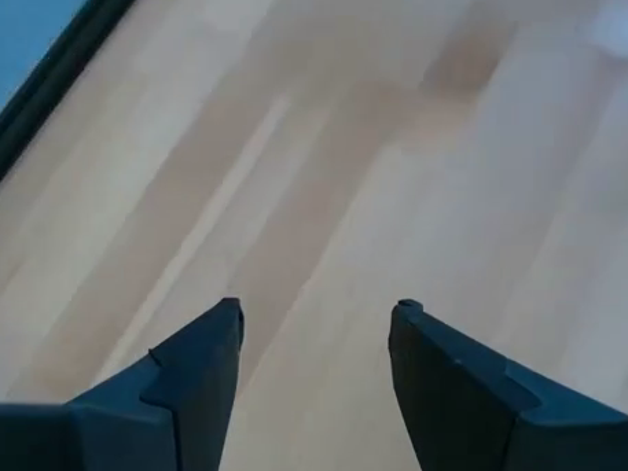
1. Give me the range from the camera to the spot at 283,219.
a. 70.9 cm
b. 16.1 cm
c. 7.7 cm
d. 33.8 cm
d
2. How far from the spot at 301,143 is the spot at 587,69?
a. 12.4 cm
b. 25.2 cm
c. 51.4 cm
b
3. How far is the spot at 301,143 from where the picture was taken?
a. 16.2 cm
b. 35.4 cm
b
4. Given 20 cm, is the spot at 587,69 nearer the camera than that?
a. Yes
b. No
b
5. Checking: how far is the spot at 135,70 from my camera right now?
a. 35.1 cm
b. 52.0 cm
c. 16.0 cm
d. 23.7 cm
a
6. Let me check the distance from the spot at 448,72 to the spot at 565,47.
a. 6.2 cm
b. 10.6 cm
b
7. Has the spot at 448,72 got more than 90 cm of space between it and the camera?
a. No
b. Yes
a
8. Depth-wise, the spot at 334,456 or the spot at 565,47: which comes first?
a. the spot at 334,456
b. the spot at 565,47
a
